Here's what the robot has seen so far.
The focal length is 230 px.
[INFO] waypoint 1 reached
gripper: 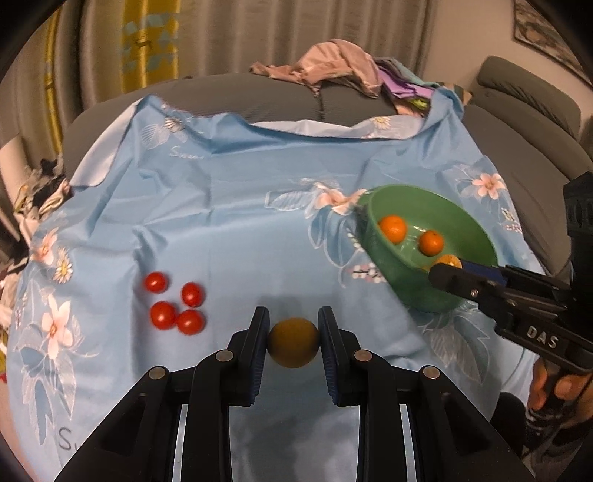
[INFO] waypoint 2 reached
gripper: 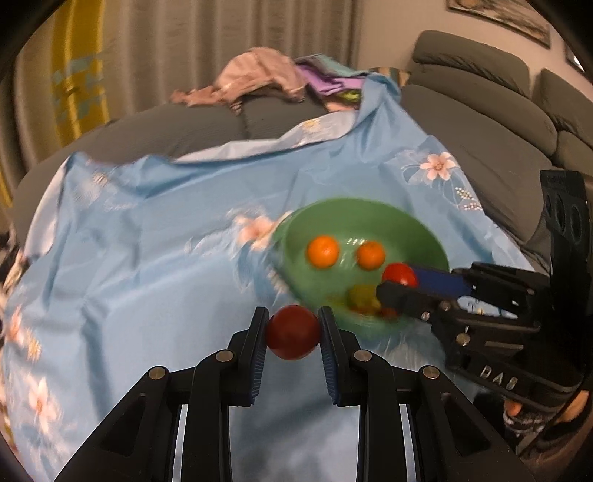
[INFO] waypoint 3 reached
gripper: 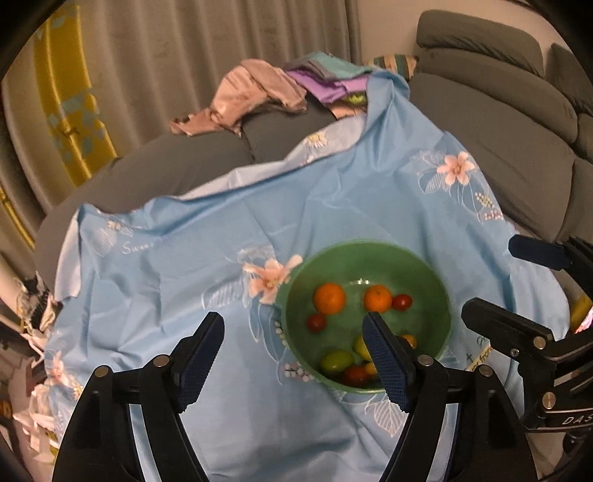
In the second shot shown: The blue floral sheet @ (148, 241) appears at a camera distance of 33.8 centimeters.
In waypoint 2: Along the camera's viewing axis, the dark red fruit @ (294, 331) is 10.1 centimeters out.
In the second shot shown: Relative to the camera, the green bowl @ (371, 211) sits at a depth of 32.7 centimeters.
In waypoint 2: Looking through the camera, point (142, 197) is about 45.3 centimeters away.
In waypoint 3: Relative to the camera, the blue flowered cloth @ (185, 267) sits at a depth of 42.4 centimeters.
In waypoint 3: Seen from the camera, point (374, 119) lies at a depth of 51.2 centimeters.
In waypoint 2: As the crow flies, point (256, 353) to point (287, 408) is 15.2 centimeters.
